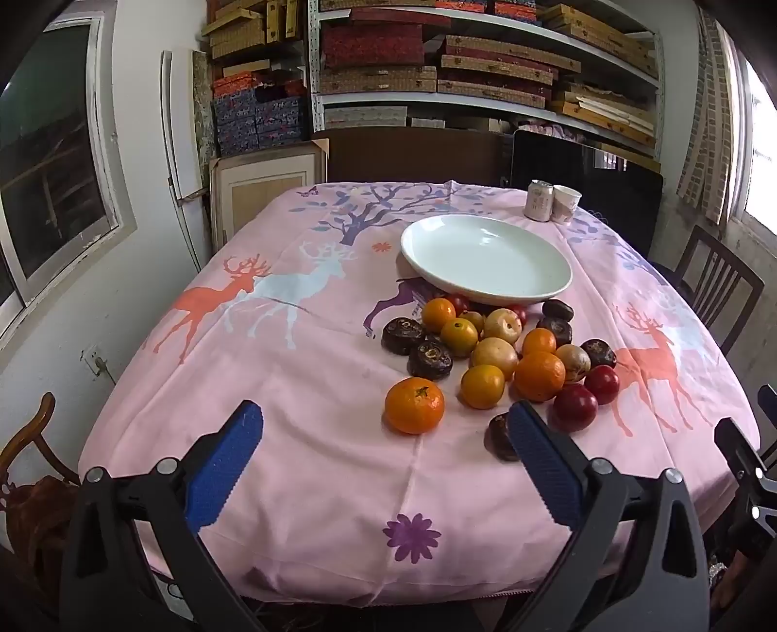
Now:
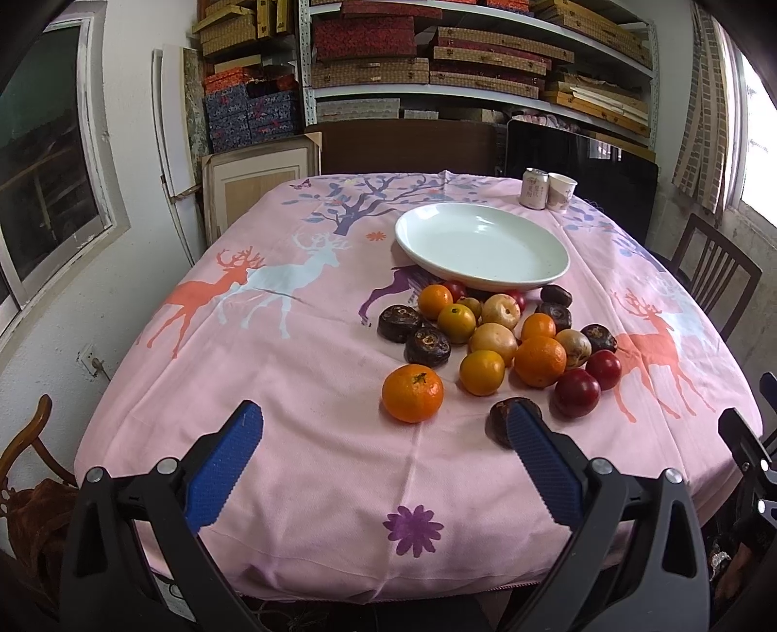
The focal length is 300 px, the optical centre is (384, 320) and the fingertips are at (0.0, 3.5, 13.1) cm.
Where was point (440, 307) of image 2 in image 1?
[443, 321]
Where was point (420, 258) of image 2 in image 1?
[424, 271]
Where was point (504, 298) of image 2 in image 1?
[506, 313]
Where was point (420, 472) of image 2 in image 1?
[419, 482]
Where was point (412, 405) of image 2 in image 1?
[414, 417]
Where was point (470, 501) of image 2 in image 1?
[467, 511]
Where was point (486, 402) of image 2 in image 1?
[486, 415]
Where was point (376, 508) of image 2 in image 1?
[377, 516]
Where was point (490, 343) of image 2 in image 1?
[491, 357]
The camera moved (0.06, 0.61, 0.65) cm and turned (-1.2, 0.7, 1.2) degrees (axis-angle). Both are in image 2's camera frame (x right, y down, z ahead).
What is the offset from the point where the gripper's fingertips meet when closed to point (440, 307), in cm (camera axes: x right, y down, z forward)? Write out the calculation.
Same point in image 1: (443, 321)
Lens distortion: small
Without the rotation = (443, 321) rotated by (1.2, -0.7, -1.2) degrees = (439, 314)
Shift in y = 314 - 307 = 7 px, too small to triangulate
Estimated depth: about 29.4 cm
Right of the camera = (x - centre x) * depth / focal length = (440 - 384) * 29.4 / 300 = 5.5 cm
Down from the camera = (y - centre y) * depth / focal length = (307 - 320) * 29.4 / 300 = -1.3 cm
From the fingertips = (right, down, depth) - fingertips = (5.5, -1.3, 29.4) - (0.0, 3.5, 13.1) = (5.5, -4.8, 16.3) cm
Between the fingers? no
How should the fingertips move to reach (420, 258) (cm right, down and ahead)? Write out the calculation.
Same point in image 1: (424, 271)
Lens distortion: small
Without the rotation = (424, 271) rotated by (1.2, -0.7, -1.2) degrees = (419, 264)
Shift in y = 264 - 258 = 6 px, too small to triangulate
Estimated depth: about 33.9 cm
Right of the camera: about 4.2 cm
Down from the camera: about -7.1 cm
From the fingertips = (right, down, depth) - fingertips = (4.2, -7.1, 33.9) - (0.0, 3.5, 13.1) = (4.2, -10.6, 20.8) cm
Between the fingers? no
